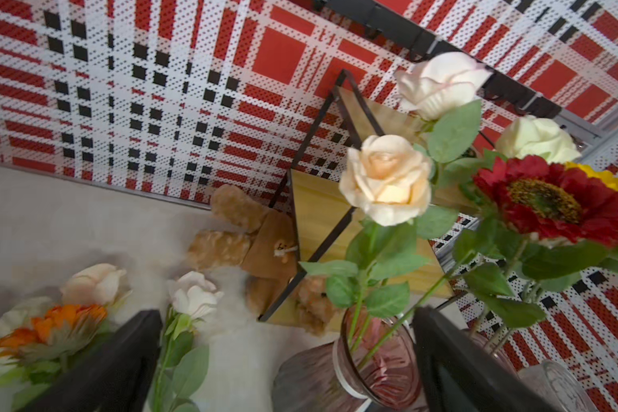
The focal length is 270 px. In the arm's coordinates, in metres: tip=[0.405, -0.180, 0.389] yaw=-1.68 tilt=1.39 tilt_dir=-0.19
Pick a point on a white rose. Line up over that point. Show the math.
White rose: at (384, 180)
Going straight down, the gripper lands: below the image
Offset right in the image ≈ 0.073 m
Offset up in the image ≈ 0.101 m
Image right, in the arm's axes = (cos(yaw), sin(yaw)) = (cos(-1.68), sin(-1.68)) = (-0.109, -0.994)
Image up, in the arm's axes = (-sin(yaw), cos(yaw)) = (0.994, -0.109)
Move = offset right × image right + offset up × image up = 0.073 × (-0.109, -0.994) + 0.101 × (0.994, -0.109) = (0.092, -0.084) m
New position = tip + move = (0.405, -0.180) + (0.092, -0.084) = (0.497, -0.264) m
Distance to move = √(0.092² + (-0.084)²) = 0.125 m
Lined up already (within 0.02 m)? 0.125 ≥ 0.02, so no
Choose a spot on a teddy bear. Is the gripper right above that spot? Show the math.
Teddy bear: at (261, 250)
Going straight down, the gripper lands: below the image
Offset right in the image ≈ 0.084 m
Offset up in the image ≈ 0.247 m
Image right, in the arm's axes = (cos(yaw), sin(yaw)) = (cos(-1.68), sin(-1.68)) = (-0.109, -0.994)
Image up, in the arm's axes = (-sin(yaw), cos(yaw)) = (0.994, -0.109)
Move = offset right × image right + offset up × image up = 0.084 × (-0.109, -0.994) + 0.247 × (0.994, -0.109) = (0.236, -0.110) m
New position = tip + move = (0.405, -0.180) + (0.236, -0.110) = (0.641, -0.290) m
Distance to move = √(0.236² + (-0.110)²) = 0.260 m
Lined up (within 0.02 m)? 0.260 ≥ 0.02, so no
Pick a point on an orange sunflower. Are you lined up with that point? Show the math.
Orange sunflower: at (63, 332)
Going straight down, the gripper lands: below the image
Offset right in the image ≈ -0.135 m
Offset up in the image ≈ 0.087 m
Image right, in the arm's axes = (cos(yaw), sin(yaw)) = (cos(-1.68), sin(-1.68)) = (-0.109, -0.994)
Image up, in the arm's axes = (-sin(yaw), cos(yaw)) = (0.994, -0.109)
Move = offset right × image right + offset up × image up = -0.135 × (-0.109, -0.994) + 0.087 × (0.994, -0.109) = (0.101, 0.125) m
New position = tip + move = (0.405, -0.180) + (0.101, 0.125) = (0.506, -0.055) m
Distance to move = √(0.101² + 0.125²) = 0.161 m
Lined up (within 0.02 m)? 0.161 ≥ 0.02, so no
